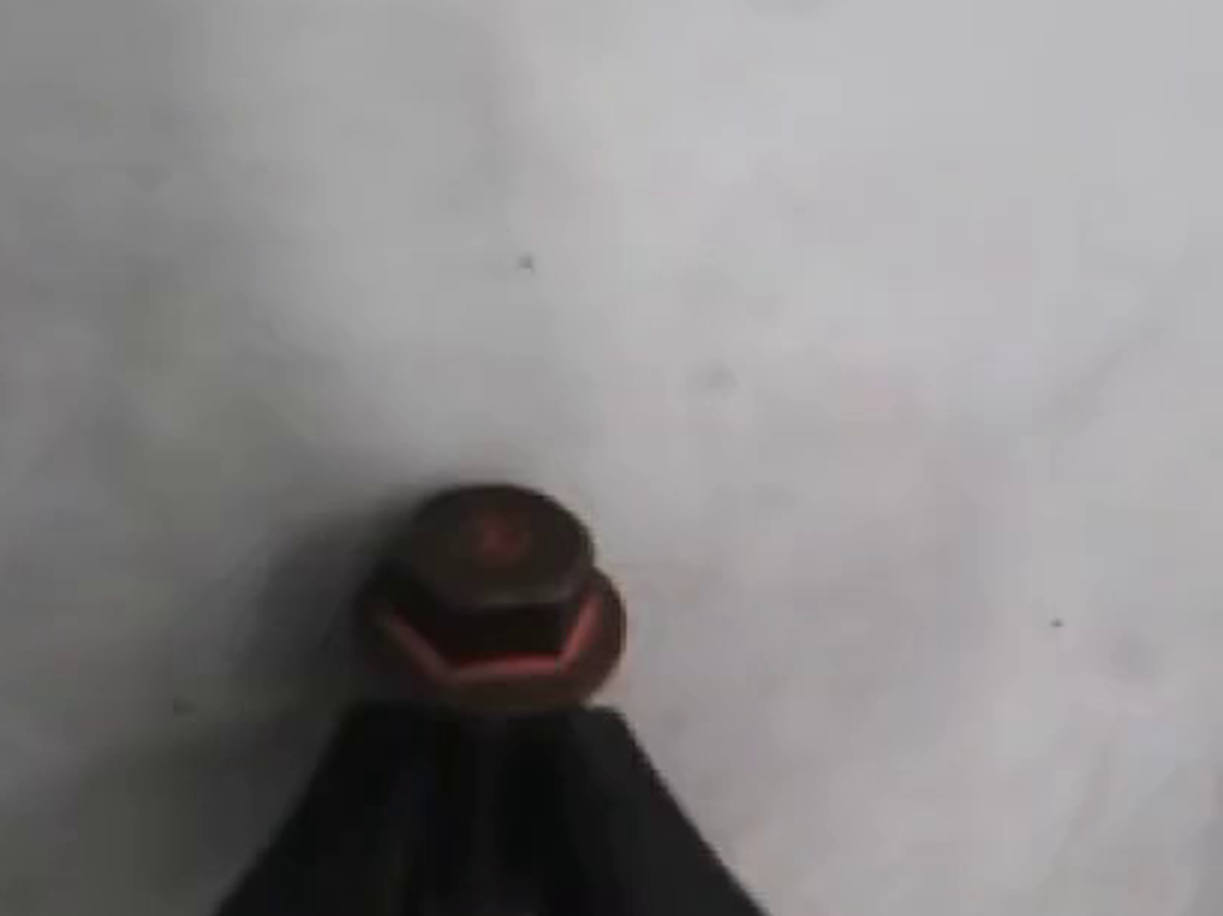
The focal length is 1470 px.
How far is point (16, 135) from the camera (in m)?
0.09
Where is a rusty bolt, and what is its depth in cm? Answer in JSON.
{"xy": [496, 616], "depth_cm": 10.0}
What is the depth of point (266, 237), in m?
0.10
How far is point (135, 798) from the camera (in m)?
0.11
